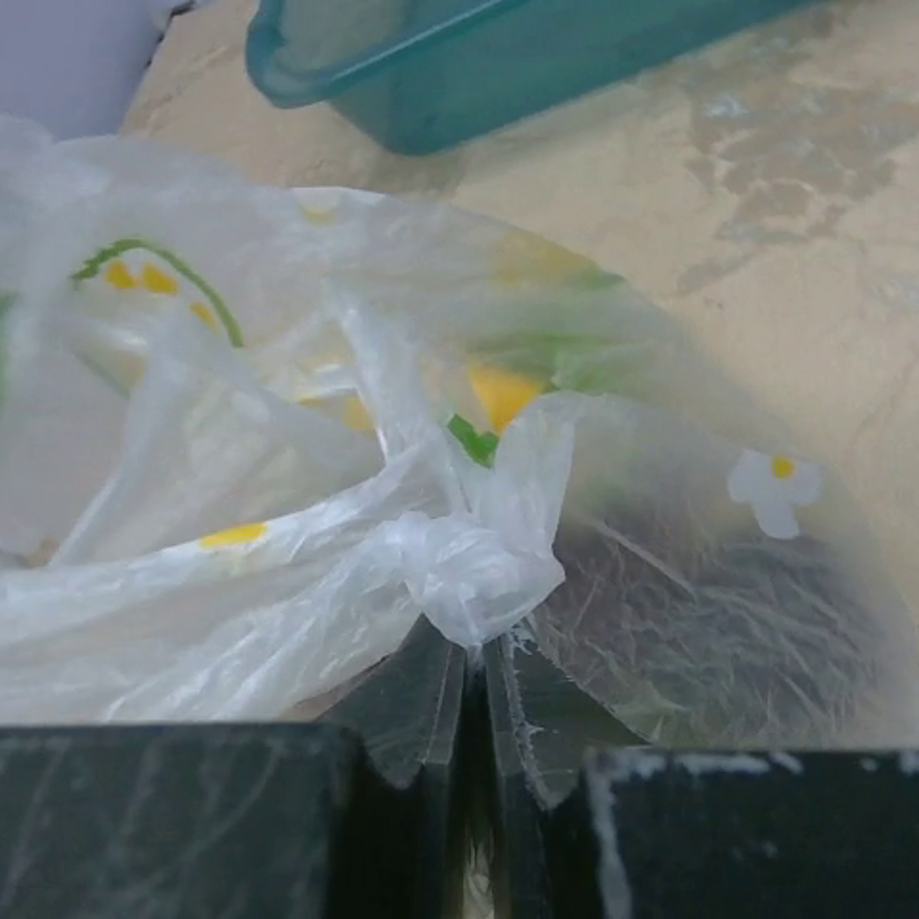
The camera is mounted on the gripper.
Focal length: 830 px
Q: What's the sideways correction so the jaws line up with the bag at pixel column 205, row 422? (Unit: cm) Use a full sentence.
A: The side-to-side move that centers the gripper on the bag is 6.0cm to the left.
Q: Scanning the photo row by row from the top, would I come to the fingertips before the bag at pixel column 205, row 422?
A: No.
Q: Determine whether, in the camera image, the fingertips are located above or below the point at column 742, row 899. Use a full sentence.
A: In the camera image, the fingertips are above the point at column 742, row 899.
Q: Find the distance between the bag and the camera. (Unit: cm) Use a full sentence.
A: The bag lies at roughly 18.3cm from the camera.
